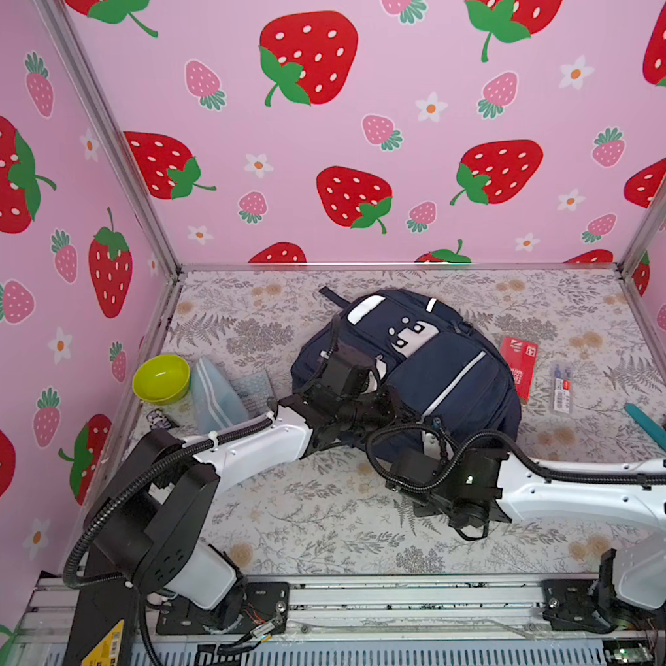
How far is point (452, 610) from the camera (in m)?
0.763
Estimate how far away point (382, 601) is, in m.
0.775
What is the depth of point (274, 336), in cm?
110.7
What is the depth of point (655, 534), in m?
0.472
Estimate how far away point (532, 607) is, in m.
0.765
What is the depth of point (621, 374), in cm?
103.8
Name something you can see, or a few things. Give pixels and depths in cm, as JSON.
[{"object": "green lid clear jar", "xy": [173, 380], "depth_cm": 97.8}]
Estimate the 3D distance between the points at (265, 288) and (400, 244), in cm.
36.1
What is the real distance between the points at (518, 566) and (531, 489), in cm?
36.0
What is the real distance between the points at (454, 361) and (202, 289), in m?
0.658
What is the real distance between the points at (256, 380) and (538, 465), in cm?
64.3
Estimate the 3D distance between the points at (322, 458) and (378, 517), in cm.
15.2
